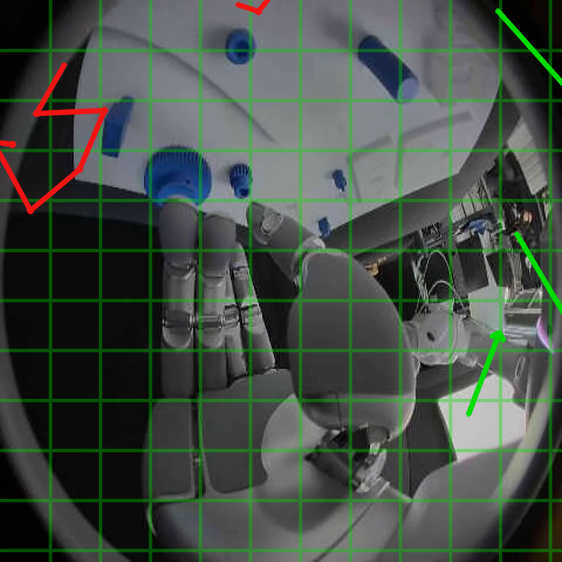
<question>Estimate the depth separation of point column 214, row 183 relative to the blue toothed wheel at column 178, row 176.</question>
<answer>40 millimeters</answer>
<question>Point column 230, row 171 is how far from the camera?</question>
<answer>131 millimeters</answer>
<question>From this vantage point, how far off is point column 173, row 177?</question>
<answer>96 millimeters</answer>
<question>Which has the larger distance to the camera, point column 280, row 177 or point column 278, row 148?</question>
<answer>point column 280, row 177</answer>
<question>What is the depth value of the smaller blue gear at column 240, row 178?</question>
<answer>122 millimeters</answer>
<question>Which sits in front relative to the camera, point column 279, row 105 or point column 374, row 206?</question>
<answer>point column 279, row 105</answer>
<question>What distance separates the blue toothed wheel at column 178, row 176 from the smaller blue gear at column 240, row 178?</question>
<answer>51 millimeters</answer>
